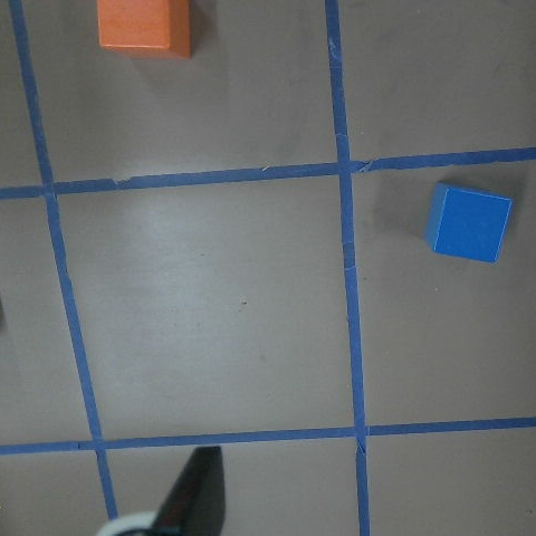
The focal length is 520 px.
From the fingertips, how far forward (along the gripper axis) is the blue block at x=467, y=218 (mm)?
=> 227
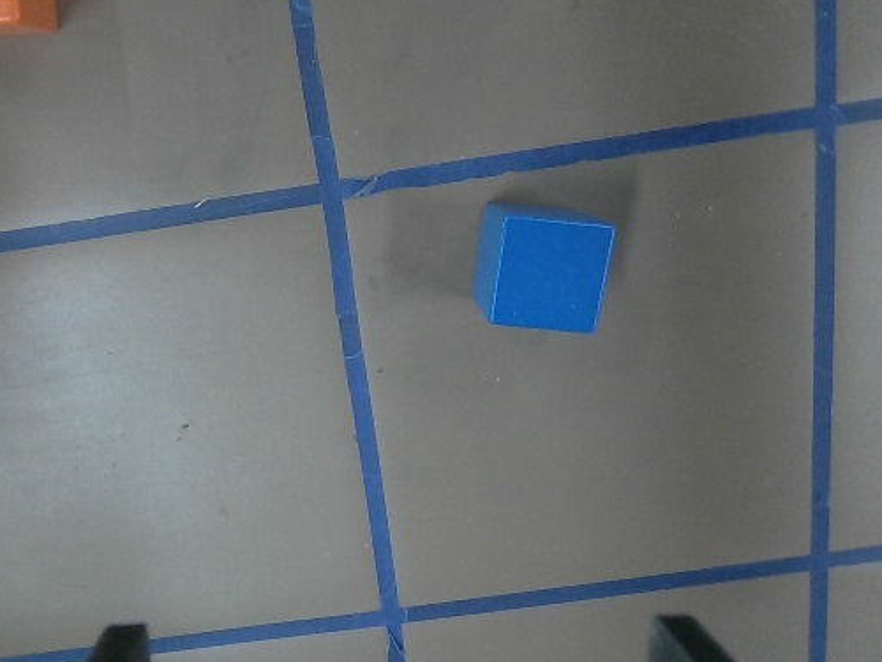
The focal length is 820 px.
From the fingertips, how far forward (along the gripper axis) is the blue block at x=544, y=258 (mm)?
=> 204
